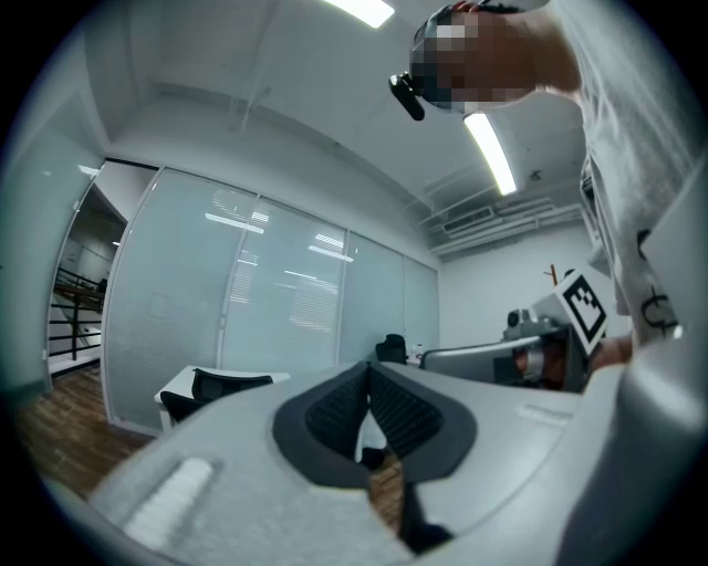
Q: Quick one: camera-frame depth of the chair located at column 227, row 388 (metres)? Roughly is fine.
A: 0.51 metres.
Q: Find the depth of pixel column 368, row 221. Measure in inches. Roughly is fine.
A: 99 inches.
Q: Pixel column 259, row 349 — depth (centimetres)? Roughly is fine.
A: 139 centimetres.
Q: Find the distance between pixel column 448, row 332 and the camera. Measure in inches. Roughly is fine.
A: 123 inches.
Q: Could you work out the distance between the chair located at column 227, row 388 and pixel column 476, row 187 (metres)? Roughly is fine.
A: 3.82 metres.
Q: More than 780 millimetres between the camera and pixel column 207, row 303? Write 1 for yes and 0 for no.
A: 1
